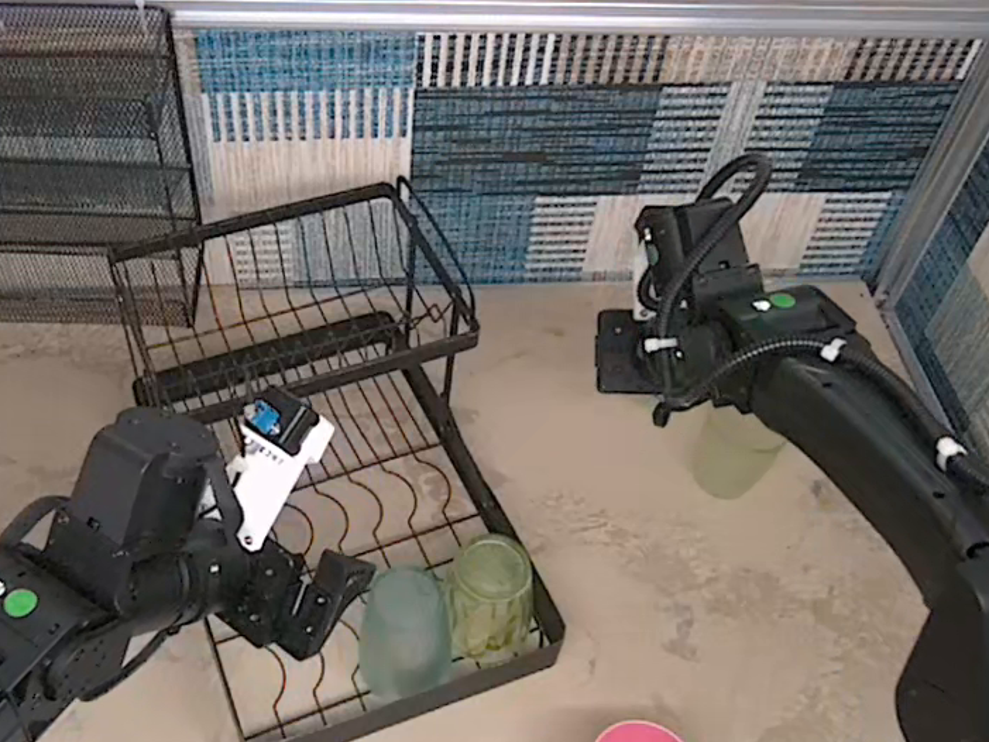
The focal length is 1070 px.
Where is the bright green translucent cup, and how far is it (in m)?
(491, 574), 0.891 m
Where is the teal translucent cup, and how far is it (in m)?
(407, 628), 0.832 m
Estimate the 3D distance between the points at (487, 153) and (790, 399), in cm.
58.6
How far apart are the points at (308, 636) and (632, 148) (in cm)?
72.9
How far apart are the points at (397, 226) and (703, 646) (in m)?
0.466
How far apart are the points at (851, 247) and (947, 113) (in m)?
0.189
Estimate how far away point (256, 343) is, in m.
1.147
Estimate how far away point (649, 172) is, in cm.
116.6
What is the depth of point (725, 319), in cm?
66.8
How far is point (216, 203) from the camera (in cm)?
117.9
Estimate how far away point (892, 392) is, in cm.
59.6
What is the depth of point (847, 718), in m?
0.911
